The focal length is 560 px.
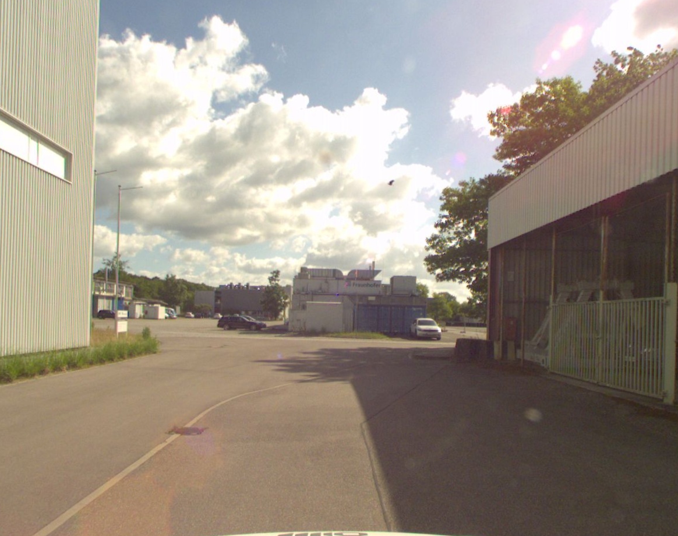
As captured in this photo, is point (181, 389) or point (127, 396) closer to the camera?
point (127, 396)

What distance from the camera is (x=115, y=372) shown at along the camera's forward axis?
13763 millimetres

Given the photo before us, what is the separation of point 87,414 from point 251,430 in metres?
2.71

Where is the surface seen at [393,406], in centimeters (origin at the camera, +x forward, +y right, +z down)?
(952, 90, 234)

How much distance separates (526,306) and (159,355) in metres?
13.0

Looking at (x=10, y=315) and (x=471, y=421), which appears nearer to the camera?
(x=471, y=421)

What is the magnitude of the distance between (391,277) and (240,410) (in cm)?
4822

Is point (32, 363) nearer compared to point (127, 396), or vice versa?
point (127, 396)

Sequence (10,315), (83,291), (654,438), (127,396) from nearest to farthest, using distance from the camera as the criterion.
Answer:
(654,438) → (127,396) → (10,315) → (83,291)

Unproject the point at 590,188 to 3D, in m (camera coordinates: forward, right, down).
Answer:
(12.47, 5.31, -1.61)

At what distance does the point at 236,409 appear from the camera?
940 cm

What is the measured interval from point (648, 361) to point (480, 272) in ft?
71.1

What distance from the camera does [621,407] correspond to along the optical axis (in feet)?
31.0

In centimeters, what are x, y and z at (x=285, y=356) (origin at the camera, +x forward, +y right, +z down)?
(2093, -206, 330)

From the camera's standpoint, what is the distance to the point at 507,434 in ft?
23.8

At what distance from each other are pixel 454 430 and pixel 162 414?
4554 mm

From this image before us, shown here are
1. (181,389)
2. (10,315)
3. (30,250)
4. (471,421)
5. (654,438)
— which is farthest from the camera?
(30,250)

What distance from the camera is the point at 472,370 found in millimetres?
16188

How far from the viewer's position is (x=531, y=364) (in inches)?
680

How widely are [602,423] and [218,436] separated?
17.9 feet

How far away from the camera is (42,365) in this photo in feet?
39.0

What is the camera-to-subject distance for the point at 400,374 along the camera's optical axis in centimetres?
1526

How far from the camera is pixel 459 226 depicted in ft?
105
